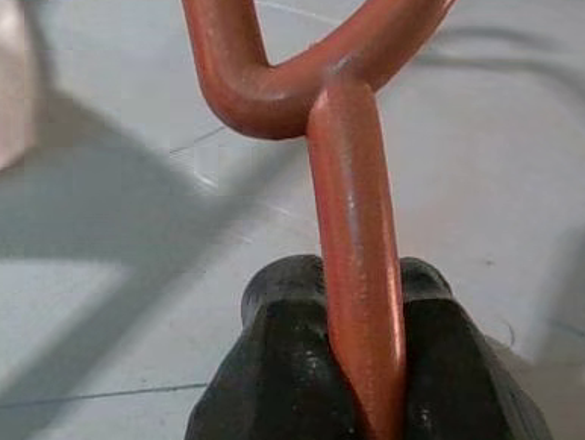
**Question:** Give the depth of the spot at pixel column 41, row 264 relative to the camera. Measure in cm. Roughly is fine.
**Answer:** 12 cm

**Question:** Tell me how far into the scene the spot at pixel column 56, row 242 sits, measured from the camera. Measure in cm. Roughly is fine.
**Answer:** 12 cm

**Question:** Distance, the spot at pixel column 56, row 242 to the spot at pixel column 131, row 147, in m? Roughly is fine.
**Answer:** 0.03 m

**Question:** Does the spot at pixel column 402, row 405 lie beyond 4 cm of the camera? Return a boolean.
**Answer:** true

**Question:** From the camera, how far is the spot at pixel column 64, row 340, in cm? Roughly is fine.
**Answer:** 10 cm

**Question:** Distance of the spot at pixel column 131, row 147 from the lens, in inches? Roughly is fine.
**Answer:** 6 in

